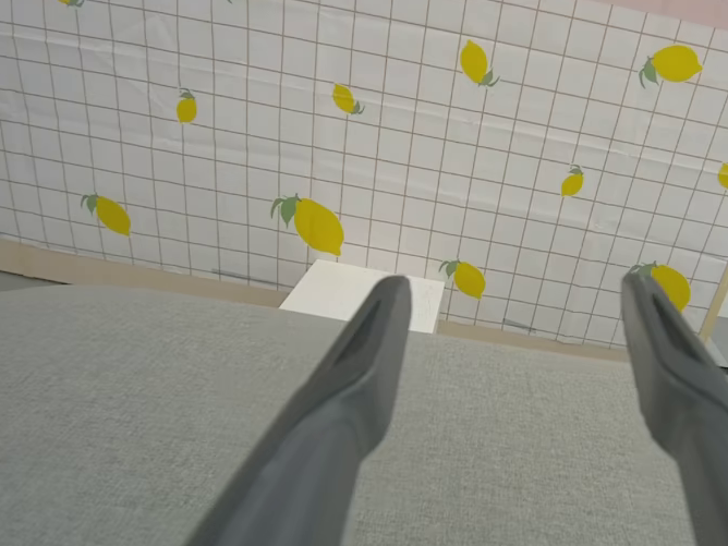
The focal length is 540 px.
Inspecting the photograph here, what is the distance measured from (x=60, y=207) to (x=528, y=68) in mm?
794

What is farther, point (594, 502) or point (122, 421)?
point (122, 421)

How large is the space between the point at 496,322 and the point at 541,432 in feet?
2.05

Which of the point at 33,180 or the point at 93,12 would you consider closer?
the point at 93,12

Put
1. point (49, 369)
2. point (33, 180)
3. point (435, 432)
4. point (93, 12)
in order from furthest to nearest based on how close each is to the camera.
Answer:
point (33, 180) → point (93, 12) → point (49, 369) → point (435, 432)

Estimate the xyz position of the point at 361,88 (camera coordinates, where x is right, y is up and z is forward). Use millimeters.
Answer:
(-3, 267, 780)

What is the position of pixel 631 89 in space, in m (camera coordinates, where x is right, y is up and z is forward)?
(0.374, 0.263, 0.685)

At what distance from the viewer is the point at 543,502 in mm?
248

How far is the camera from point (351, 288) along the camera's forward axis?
0.86m

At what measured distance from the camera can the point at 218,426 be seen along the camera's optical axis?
29.4cm

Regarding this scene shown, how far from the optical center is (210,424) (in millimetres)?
296

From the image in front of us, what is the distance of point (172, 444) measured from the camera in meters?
0.28

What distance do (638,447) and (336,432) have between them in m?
0.27

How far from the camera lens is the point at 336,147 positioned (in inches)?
32.72

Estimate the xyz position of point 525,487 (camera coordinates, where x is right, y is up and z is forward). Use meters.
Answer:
(0.079, -0.107, 0.257)

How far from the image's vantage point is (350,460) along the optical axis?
0.255ft

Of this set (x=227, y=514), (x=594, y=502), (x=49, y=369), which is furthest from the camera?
(x=49, y=369)

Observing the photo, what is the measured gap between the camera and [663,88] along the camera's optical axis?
0.67 meters

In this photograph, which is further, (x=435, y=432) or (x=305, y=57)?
(x=305, y=57)

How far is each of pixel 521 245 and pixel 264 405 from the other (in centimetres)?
61.5

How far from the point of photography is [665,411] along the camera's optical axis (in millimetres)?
72

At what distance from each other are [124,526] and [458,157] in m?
0.66

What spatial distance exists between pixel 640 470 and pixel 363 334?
24.9cm
